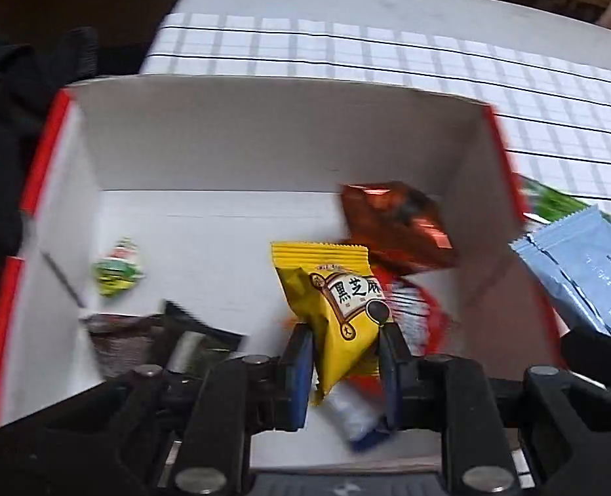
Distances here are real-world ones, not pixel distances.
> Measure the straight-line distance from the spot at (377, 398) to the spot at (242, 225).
15.7 cm
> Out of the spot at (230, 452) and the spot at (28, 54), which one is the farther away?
the spot at (28, 54)
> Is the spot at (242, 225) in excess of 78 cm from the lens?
no
